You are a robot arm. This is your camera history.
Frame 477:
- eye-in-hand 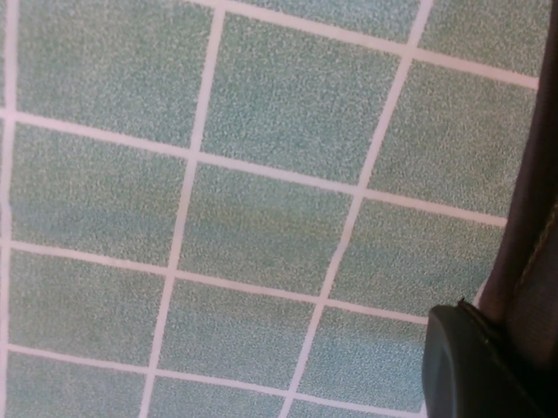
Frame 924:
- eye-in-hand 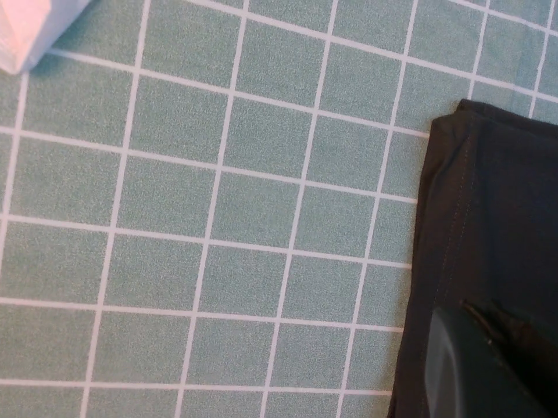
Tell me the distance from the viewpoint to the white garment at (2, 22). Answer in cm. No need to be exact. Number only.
24

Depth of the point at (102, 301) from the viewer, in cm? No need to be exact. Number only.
27

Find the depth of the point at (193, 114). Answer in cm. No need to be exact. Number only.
28

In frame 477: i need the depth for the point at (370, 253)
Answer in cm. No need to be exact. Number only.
17

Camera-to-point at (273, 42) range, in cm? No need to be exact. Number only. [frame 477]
15

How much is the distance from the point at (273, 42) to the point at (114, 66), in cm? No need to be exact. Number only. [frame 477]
4

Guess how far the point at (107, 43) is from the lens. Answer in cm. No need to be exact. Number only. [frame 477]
15

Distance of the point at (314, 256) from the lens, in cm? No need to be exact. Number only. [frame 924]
31

